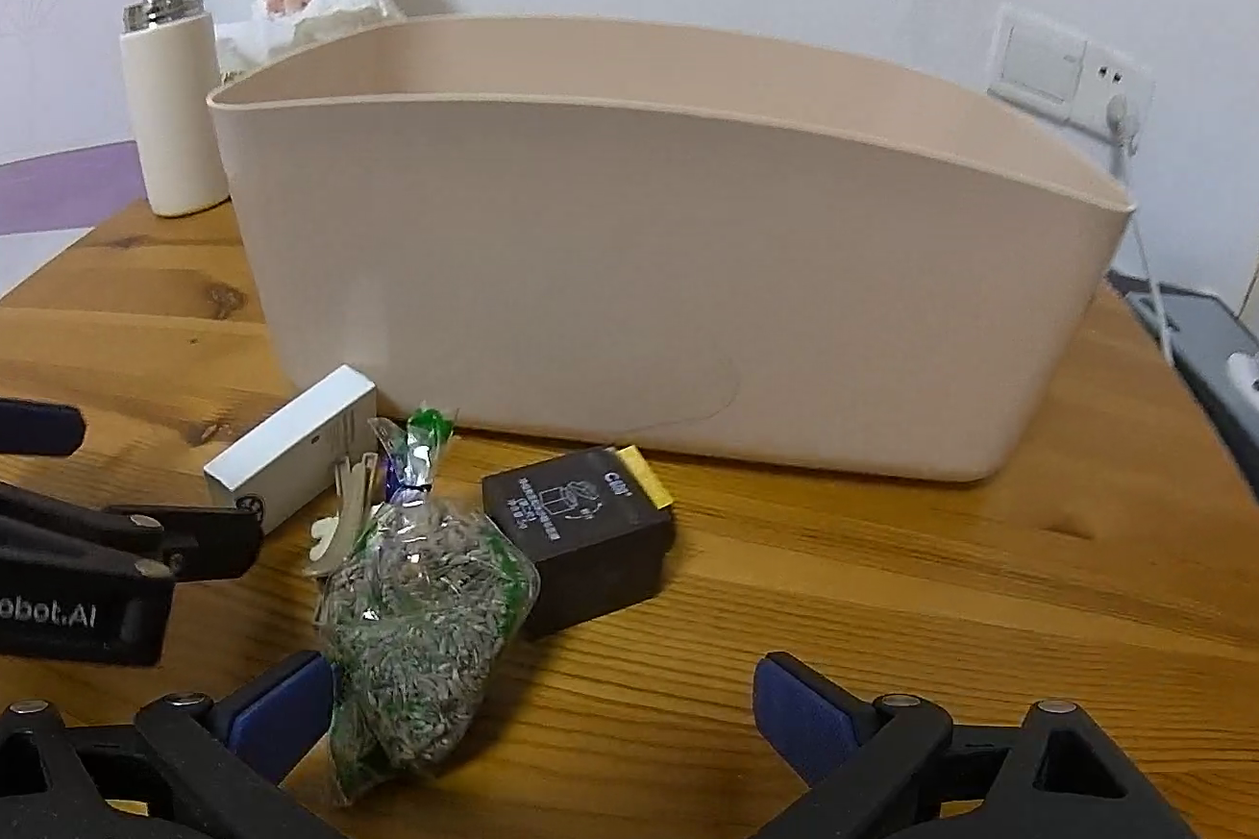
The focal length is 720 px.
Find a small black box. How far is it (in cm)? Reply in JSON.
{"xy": [592, 515], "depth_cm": 18.1}
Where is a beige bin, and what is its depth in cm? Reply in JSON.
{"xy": [576, 229], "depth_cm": 17.7}
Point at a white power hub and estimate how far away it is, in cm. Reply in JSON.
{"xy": [1046, 68], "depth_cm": 44.7}
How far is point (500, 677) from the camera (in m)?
0.18
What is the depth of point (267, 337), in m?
0.30
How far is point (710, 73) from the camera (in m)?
0.31
